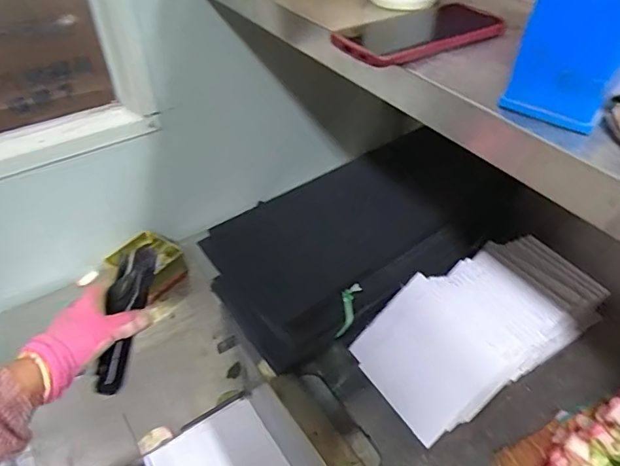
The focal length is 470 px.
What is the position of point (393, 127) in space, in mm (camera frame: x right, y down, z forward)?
(175, -220, 995)

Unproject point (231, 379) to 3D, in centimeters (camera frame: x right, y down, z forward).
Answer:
(-12.4, 22.9, 74.3)

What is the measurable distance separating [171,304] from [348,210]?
1.269ft

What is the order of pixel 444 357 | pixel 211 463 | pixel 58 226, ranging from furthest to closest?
pixel 58 226 → pixel 444 357 → pixel 211 463

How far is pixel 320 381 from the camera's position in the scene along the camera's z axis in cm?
73.6

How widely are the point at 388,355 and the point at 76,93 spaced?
1.82 metres

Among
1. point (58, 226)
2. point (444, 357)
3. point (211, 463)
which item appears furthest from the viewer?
point (58, 226)

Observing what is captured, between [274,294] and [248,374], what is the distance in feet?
0.57

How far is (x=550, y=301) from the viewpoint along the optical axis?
0.73m

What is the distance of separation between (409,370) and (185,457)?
0.34 m

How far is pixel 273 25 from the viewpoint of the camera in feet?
2.23

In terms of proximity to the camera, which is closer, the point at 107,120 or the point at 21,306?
the point at 107,120

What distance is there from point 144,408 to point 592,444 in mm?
620

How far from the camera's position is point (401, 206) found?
697 mm

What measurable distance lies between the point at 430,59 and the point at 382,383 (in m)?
0.51

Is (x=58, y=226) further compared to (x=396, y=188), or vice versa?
(x=58, y=226)

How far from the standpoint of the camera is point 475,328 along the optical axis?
2.299 ft

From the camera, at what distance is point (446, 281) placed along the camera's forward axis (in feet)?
2.49

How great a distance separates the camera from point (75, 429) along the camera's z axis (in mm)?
697

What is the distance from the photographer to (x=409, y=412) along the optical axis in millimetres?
705

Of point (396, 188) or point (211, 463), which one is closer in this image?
point (211, 463)

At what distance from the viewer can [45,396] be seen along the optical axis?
0.47 meters

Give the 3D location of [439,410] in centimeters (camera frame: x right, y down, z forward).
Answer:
(18.5, 25.5, 68.0)
